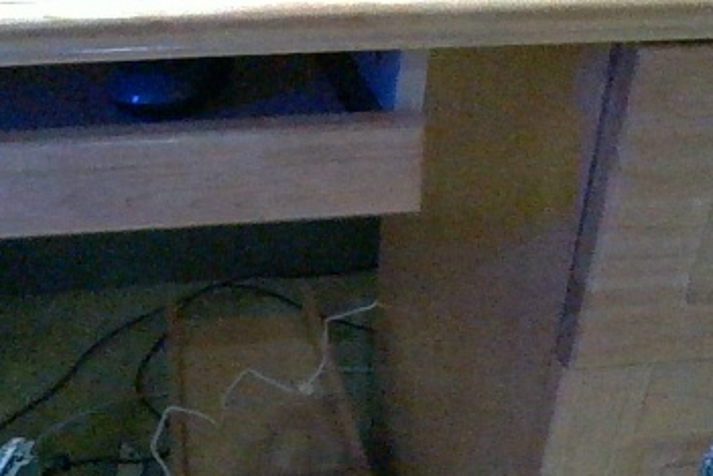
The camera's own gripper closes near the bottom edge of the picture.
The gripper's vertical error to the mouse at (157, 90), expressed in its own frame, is 36mm down.
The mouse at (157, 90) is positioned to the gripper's left.
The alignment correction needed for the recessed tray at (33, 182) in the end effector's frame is 128mm to the left and 71mm down.
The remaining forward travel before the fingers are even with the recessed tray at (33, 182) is 266mm.
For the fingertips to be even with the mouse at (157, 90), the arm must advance 289mm.
